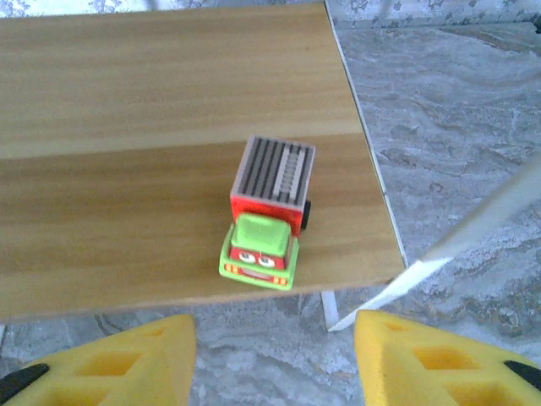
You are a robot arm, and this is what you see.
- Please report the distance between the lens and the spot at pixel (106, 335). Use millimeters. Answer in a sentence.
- The range from the camera to the spot at pixel (106, 335) is 276 mm.
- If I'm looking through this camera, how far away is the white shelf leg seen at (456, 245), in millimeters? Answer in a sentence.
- The white shelf leg seen at (456, 245) sits 100 mm from the camera.
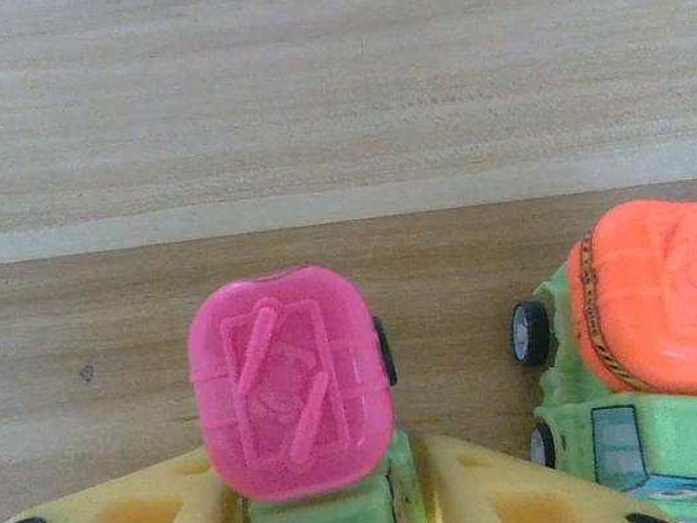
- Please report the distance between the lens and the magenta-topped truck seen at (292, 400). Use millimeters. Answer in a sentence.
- The range from the camera to the magenta-topped truck seen at (292, 400) is 67 mm.
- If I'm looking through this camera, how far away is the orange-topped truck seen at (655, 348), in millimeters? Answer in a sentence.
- The orange-topped truck seen at (655, 348) sits 71 mm from the camera.
